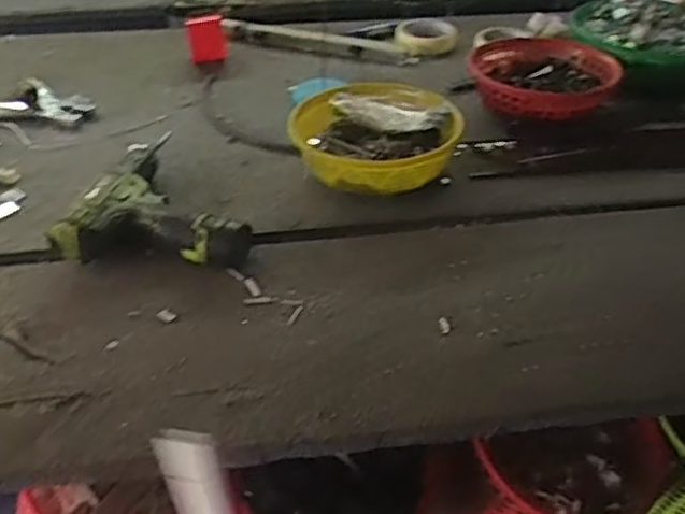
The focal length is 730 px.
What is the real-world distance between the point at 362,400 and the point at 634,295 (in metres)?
0.284

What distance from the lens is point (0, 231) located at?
765mm

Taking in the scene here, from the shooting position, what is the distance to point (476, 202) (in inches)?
32.03

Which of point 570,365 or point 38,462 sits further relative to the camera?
point 570,365

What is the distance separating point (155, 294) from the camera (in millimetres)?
688

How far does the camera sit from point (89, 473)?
55.6cm

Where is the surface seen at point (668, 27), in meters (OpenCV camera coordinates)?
(0.446, -0.314, 1.002)

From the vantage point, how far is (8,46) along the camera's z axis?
3.725 ft

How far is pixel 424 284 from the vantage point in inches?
28.03

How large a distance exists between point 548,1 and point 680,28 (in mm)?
819

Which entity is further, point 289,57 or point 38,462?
point 289,57

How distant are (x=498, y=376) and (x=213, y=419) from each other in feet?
0.786

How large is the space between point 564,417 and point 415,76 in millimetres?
668

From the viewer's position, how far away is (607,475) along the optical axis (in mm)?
926

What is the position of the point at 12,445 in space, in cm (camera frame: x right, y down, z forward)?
(-25.6, 14.6, 56.8)

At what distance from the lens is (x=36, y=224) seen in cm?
77.5

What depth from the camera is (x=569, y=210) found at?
2.603 ft

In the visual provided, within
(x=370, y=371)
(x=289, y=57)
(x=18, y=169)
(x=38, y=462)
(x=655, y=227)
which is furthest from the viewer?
(x=289, y=57)

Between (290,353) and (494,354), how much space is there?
0.584 ft

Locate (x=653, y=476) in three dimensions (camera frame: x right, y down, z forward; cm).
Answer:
(39.1, 27.7, 92.3)

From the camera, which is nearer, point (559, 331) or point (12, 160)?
point (559, 331)

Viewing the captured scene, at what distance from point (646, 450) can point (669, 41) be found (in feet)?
1.764

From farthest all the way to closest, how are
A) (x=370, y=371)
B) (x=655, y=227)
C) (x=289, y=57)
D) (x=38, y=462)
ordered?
(x=289, y=57) → (x=655, y=227) → (x=370, y=371) → (x=38, y=462)
